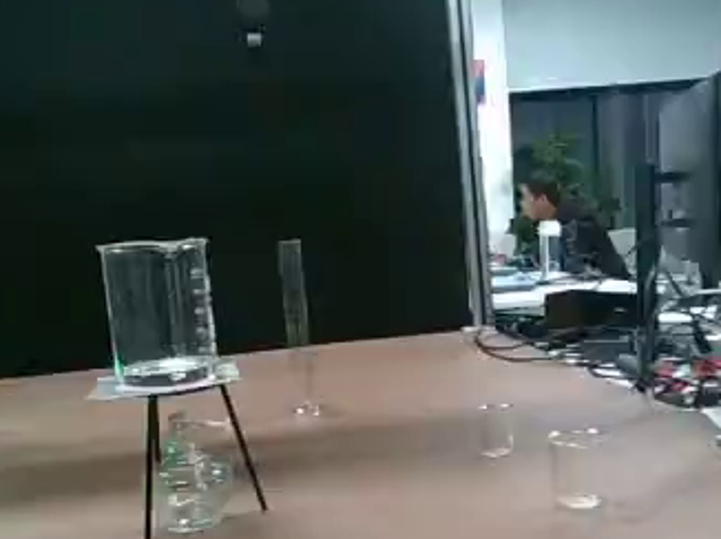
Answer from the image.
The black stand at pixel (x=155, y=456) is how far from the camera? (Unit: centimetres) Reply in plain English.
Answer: From the viewpoint of this photo, the black stand at pixel (x=155, y=456) is 75.1 cm away.
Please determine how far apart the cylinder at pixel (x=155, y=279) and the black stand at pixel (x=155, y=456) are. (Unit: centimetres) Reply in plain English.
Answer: A straight line from the cylinder at pixel (x=155, y=279) to the black stand at pixel (x=155, y=456) would be 15.5 cm long.
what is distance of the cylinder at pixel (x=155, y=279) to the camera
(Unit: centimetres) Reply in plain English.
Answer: Relative to the camera, the cylinder at pixel (x=155, y=279) sits at a depth of 71.2 cm.
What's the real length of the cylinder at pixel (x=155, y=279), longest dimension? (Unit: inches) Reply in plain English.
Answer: A ruler laid along the cylinder at pixel (x=155, y=279) would read about 4.7 in.
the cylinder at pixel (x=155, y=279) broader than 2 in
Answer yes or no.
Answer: yes
